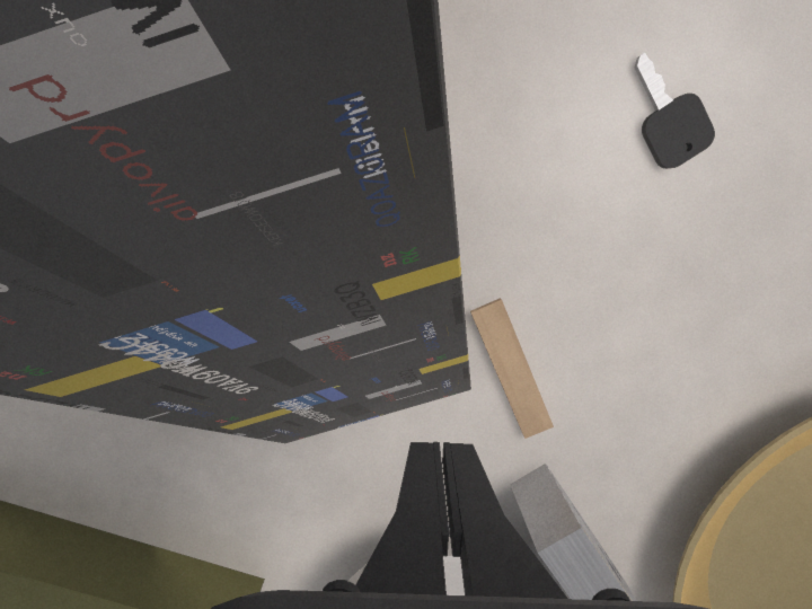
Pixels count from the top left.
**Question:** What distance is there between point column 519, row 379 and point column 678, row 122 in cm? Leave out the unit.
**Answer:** 13.9

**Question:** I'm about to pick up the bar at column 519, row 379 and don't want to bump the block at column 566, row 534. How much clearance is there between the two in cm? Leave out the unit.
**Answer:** 2.1

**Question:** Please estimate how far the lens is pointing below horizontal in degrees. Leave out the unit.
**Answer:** 77

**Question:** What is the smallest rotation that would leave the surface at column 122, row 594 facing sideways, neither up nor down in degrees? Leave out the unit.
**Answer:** 0

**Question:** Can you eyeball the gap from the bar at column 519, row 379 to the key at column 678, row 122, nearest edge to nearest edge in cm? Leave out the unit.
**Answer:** 9.5

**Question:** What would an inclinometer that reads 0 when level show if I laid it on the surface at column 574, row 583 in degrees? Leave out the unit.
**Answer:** 0

